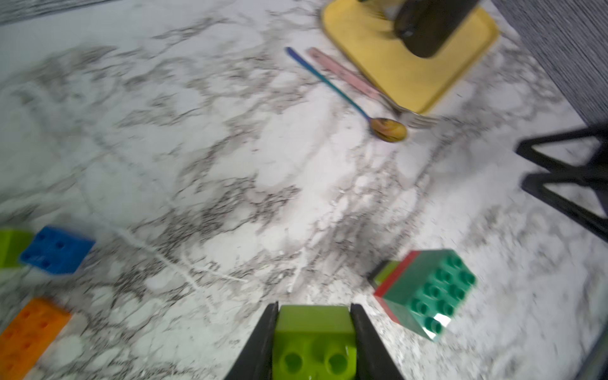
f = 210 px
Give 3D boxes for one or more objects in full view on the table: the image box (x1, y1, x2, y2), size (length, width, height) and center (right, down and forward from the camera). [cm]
spoon with blue handle: [286, 47, 407, 142]; [19.6, 2.7, 1.8]; [5.2, -12.1, 28.9] cm

